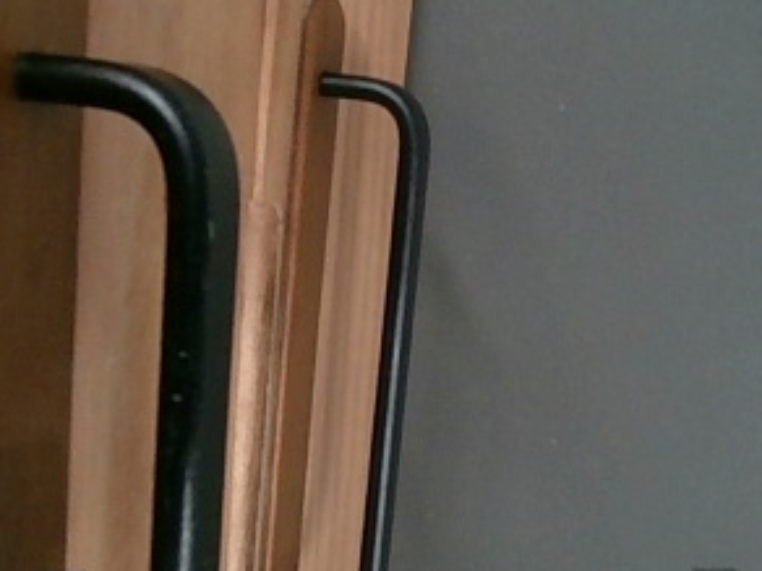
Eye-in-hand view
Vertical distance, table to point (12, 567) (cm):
28
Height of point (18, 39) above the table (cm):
28
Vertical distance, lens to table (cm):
41
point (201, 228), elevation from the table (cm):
28
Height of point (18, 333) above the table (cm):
28
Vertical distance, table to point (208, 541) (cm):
28
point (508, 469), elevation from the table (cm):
0
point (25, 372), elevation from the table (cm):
28
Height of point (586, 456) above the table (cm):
0
